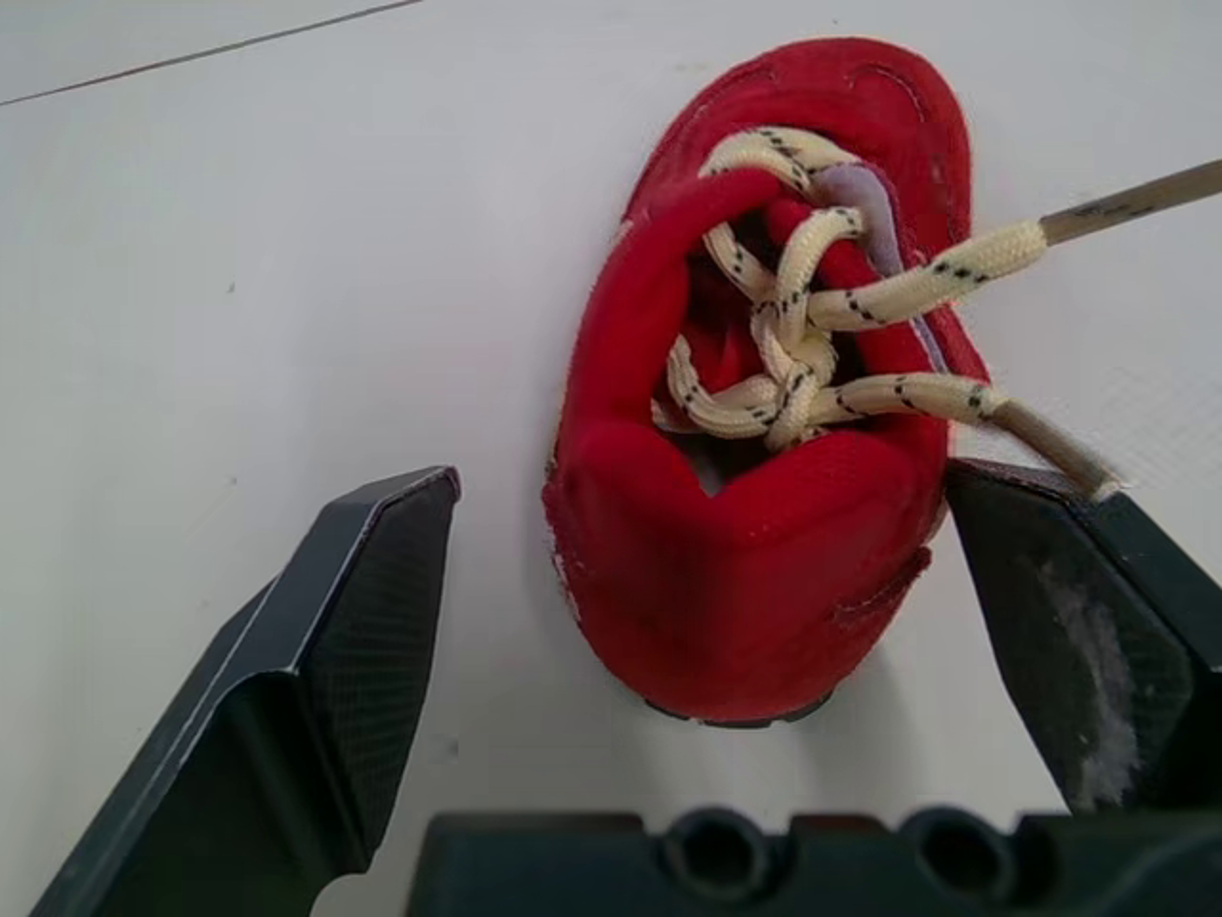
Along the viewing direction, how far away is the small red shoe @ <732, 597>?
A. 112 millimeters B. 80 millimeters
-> B
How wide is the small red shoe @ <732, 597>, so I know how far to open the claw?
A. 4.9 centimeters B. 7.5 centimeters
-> A
